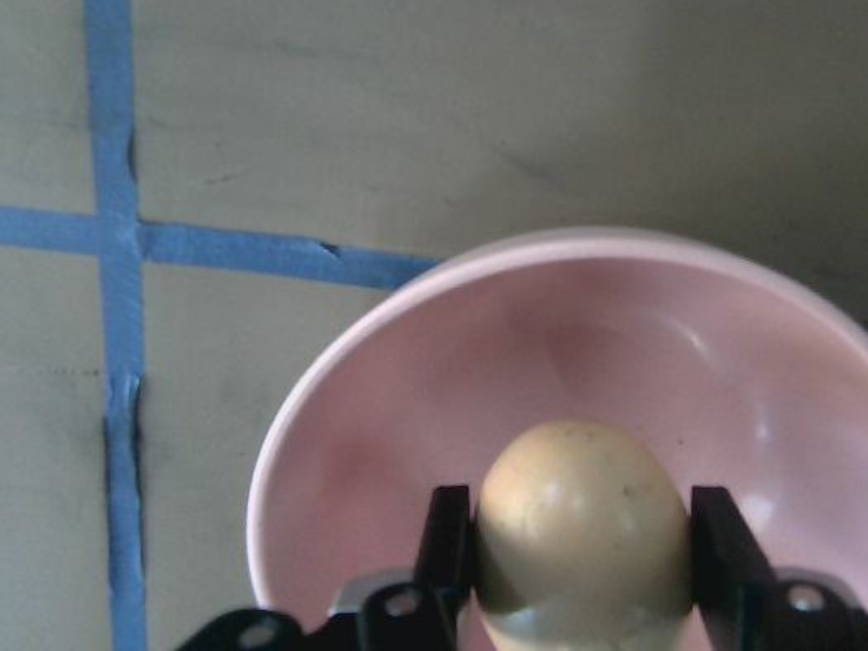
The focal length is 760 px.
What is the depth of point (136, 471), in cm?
19.6
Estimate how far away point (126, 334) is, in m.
0.183
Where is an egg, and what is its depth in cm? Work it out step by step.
Position in the image: (582, 519)
Endpoints: (475, 535), (690, 535)
Apparent size = 690 - 475 = 215 px
Actual size ≈ 4.0 cm
Depth = focal length · actual size / apparent size = 760 · 4.0 / 215 = 14.1 cm
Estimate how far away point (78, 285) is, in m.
0.178
